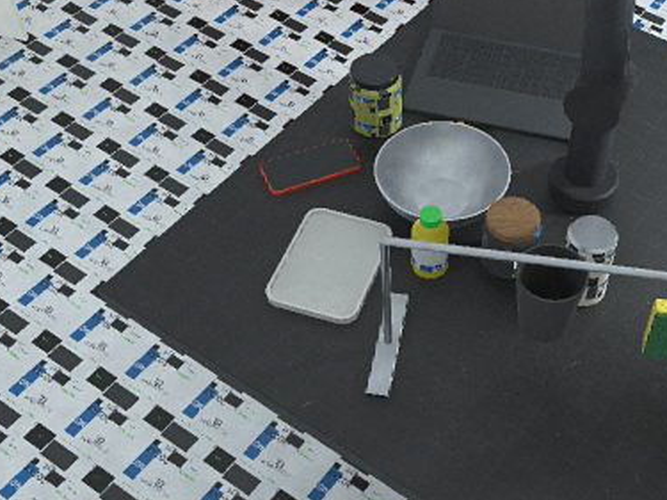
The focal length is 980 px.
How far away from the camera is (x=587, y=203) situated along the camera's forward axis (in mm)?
1395

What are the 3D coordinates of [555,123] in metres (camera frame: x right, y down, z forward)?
(0.351, -0.201, 1.521)

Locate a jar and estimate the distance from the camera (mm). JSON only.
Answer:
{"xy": [376, 95], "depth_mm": 1466}

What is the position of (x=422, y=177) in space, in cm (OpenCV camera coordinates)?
(13.4, -11.0, 147.3)

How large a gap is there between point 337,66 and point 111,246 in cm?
75.7

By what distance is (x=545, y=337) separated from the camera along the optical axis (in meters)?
1.15

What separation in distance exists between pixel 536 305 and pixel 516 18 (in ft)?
2.33

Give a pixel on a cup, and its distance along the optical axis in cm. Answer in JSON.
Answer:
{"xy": [552, 287], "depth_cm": 117.2}

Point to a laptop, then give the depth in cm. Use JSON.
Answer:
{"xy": [504, 27], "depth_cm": 164.5}

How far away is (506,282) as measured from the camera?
52.99 inches

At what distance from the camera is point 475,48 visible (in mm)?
1644

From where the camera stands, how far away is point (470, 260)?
4.507ft

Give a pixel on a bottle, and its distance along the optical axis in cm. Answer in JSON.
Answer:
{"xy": [429, 232], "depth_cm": 129.4}

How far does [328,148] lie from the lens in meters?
1.52

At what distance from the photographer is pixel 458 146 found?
147.1 cm

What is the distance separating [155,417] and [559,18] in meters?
1.06

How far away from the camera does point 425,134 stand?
57.81 inches
